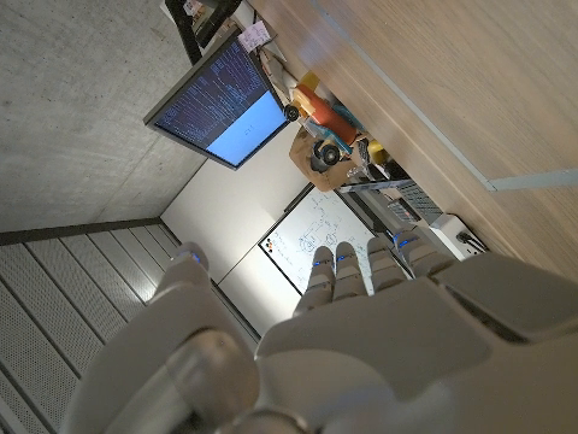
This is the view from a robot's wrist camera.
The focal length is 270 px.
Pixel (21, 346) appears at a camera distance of 3.7 feet.
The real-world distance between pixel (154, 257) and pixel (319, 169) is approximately 5.1 feet.
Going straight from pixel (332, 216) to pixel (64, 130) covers 5.8 feet.
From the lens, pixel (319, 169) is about 6.9 feet away.
